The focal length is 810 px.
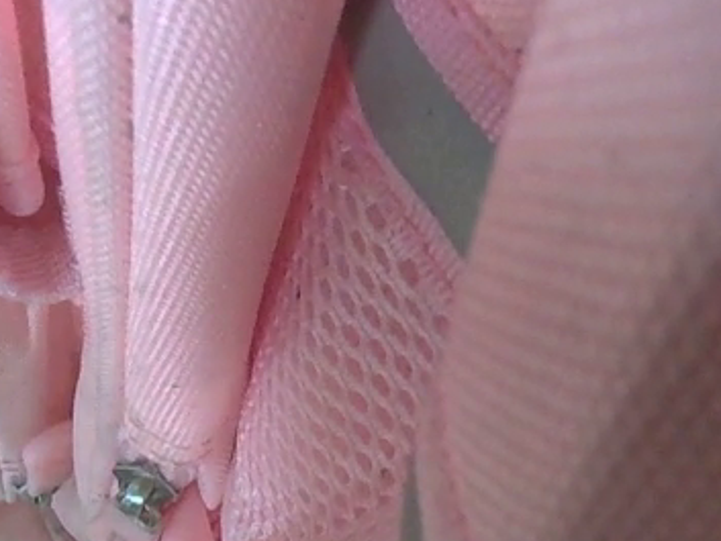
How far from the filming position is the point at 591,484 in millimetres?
45

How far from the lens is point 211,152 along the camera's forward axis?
81 millimetres

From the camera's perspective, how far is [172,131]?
0.08 m

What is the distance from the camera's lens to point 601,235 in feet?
0.14

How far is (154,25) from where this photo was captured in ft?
0.24

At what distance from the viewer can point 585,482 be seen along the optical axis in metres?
0.05

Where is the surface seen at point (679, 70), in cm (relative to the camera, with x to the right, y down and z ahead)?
(1.6, -1.0, 4.1)

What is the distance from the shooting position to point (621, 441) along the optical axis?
1.73 inches

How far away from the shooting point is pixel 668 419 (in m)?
0.04

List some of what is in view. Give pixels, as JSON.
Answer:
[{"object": "grey strip", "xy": [436, 162]}]
